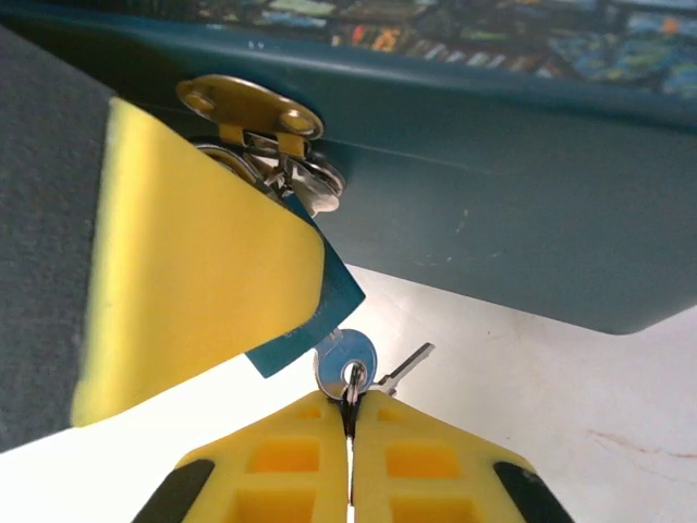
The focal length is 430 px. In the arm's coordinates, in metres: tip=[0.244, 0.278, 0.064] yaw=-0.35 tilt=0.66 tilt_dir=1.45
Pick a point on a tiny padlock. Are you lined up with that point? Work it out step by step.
Tiny padlock: pixel (319, 311)
Going straight down, the gripper lands at: (378, 387)
Offset right in the picture ≈ -0.003 m
Offset up in the picture ≈ 0.021 m
Picture right, in the arm's axes = (cos(yaw), sin(yaw)) = (cos(-0.35), sin(-0.35)) = (0.939, -0.343)
Picture up, in the arm's axes = (-sin(yaw), cos(yaw)) = (0.343, 0.939)
Move = offset right × picture right + offset up × picture up = -0.003 × (0.939, -0.343) + 0.021 × (0.343, 0.939) = (0.004, 0.021) m
Goal = tip + move = (0.244, 0.278) + (0.004, 0.021) = (0.248, 0.299) m
Length of the move = √(0.004² + 0.021²) = 0.021 m
Lined up (within 0.02 m)? 0.021 ≥ 0.02, so no
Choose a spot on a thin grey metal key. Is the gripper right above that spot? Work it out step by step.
Thin grey metal key: pixel (349, 357)
Going straight down, the gripper lands at: (378, 387)
Offset right in the picture ≈ 0.002 m
Offset up in the picture ≈ 0.013 m
Picture right, in the arm's axes = (cos(yaw), sin(yaw)) = (cos(-0.35), sin(-0.35)) = (0.939, -0.343)
Picture up, in the arm's axes = (-sin(yaw), cos(yaw)) = (0.343, 0.939)
Move = offset right × picture right + offset up × picture up = 0.002 × (0.939, -0.343) + 0.013 × (0.343, 0.939) = (0.006, 0.012) m
Goal = tip + move = (0.244, 0.278) + (0.006, 0.012) = (0.250, 0.290) m
Length of the move = √(0.006² + 0.012²) = 0.013 m
Lined up (within 0.02 m)? 0.013 < 0.02, so yes
